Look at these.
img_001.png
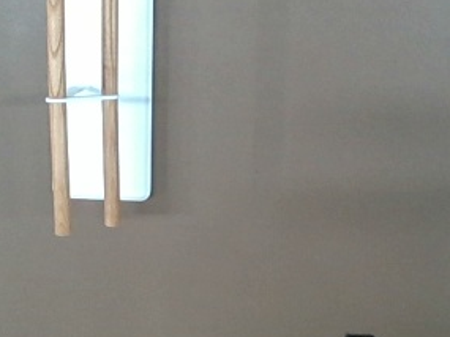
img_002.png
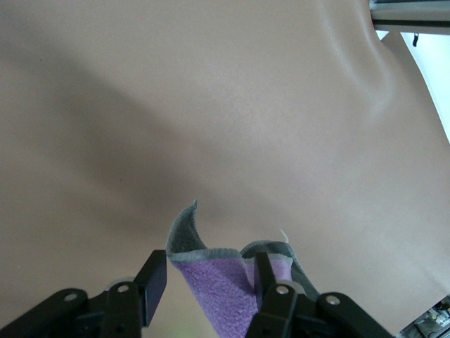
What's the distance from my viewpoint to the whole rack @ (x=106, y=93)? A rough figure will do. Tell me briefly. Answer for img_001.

Looks like 55 cm.

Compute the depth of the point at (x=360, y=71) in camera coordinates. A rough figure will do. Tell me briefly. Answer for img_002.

It's 47 cm away.

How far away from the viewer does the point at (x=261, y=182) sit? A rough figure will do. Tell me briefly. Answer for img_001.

Its depth is about 66 cm.

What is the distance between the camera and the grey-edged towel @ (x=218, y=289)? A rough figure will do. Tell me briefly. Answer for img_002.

Roughly 20 cm from the viewpoint.

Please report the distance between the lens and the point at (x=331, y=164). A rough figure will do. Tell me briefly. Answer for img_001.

It's roughly 65 cm from the lens.

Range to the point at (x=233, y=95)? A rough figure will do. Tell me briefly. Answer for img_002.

Close to 43 cm.

